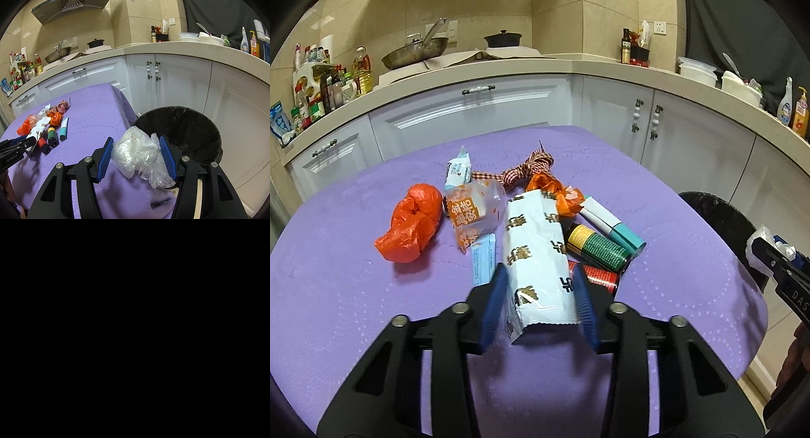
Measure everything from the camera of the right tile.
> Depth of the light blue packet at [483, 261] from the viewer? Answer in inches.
Along the camera's viewing axis, the light blue packet at [483, 261] is 6.2 in out.
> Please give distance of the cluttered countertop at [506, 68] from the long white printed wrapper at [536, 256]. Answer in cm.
The Euclidean distance from the cluttered countertop at [506, 68] to the long white printed wrapper at [536, 256] measures 73.7 cm.
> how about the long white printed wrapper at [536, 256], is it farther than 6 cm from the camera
yes
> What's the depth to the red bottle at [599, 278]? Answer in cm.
Measured from the camera, the red bottle at [599, 278] is 13.2 cm away.
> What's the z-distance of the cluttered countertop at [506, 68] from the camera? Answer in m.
Relative to the camera, the cluttered countertop at [506, 68] sits at a depth of 0.593 m.
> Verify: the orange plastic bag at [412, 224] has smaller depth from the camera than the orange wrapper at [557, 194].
yes
